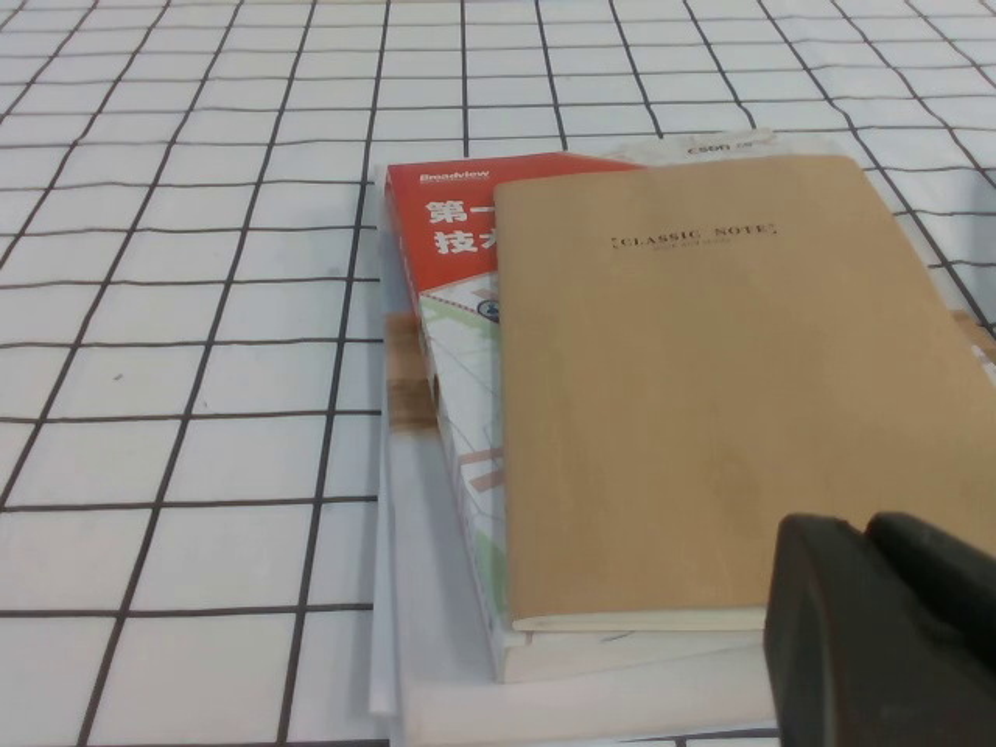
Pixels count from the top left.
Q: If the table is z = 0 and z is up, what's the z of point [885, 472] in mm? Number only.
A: 36
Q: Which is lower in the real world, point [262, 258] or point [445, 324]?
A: point [262, 258]
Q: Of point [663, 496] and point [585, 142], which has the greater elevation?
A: point [663, 496]
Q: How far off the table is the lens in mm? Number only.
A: 216
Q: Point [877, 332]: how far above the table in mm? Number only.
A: 36
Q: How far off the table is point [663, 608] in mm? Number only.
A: 34
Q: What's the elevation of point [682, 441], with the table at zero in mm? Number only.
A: 34
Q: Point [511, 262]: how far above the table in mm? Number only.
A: 30
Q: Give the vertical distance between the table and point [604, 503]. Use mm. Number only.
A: 34
